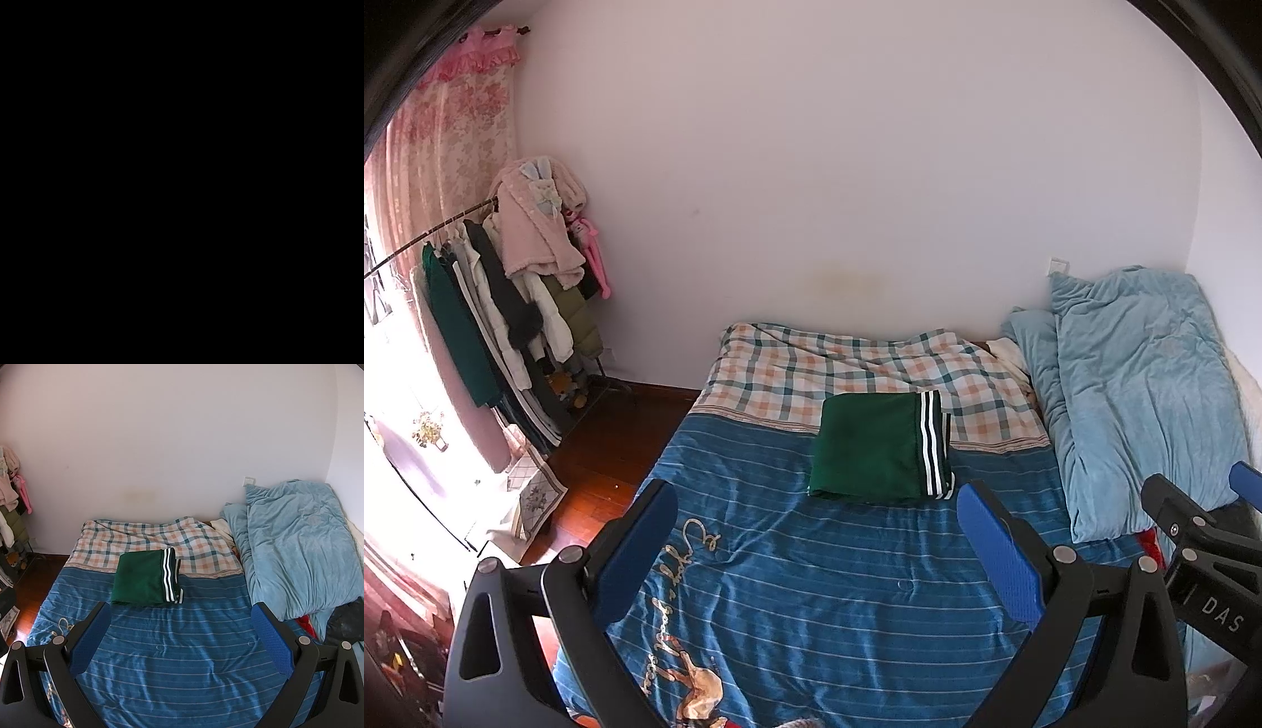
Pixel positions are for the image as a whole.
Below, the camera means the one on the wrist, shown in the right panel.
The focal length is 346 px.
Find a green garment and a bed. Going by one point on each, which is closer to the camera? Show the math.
Green garment: pixel (872, 445), depth ≈ 68.7 cm
Bed: pixel (814, 588), depth ≈ 58.8 cm
Compare the depths: 58.8 < 68.7
Closer to the camera: bed
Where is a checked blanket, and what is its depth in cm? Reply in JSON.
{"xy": [858, 369], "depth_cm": 113.3}
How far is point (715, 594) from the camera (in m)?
0.571
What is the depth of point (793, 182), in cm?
98.8
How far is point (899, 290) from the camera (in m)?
1.165
